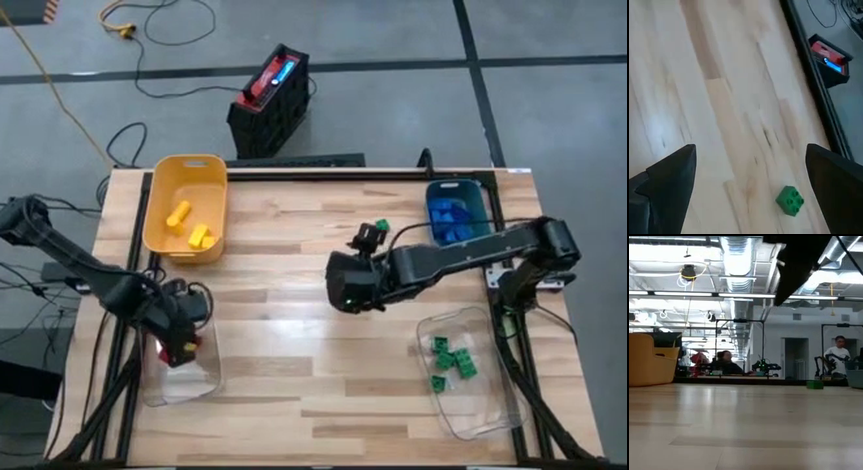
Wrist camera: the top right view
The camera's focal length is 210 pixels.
1. Left/right offset of the green block at pixel x=790, y=199 with respect to the end effector?
right: 0.081 m
2. Does pointing the jaws straight at the green block at pixel x=790, y=199 require an upward or a downward shift in the gripper camera image?
down
3. Does the TCP fall short of the green block at pixel x=790, y=199 after 0.4 m along its heading? Answer yes or no.
no
